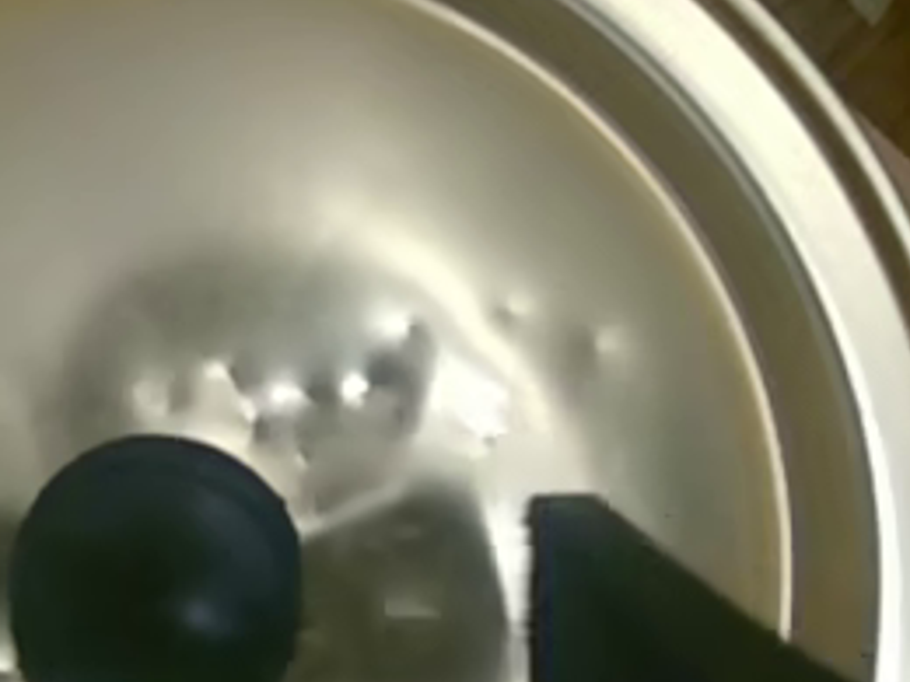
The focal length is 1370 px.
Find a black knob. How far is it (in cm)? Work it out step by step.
Pixel: (155, 561)
Edges: (12, 596), (299, 596)
Apparent span = 299 - 12 = 287 px
Actual span: about 2.6 cm
Distance = focal length * actual span / apparent span = 1370 * 2.6 / 287 = 12.4 cm
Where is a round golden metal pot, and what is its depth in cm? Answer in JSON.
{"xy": [29, 110], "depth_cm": 14.0}
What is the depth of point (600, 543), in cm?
11.0
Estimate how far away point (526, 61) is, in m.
0.147
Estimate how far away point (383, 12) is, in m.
0.146
